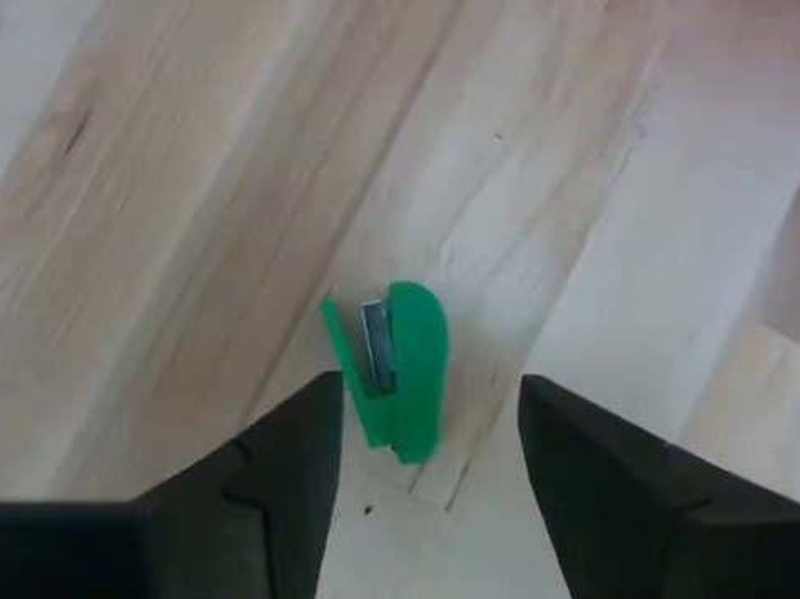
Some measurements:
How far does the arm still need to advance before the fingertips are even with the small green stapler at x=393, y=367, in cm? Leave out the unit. 1.1
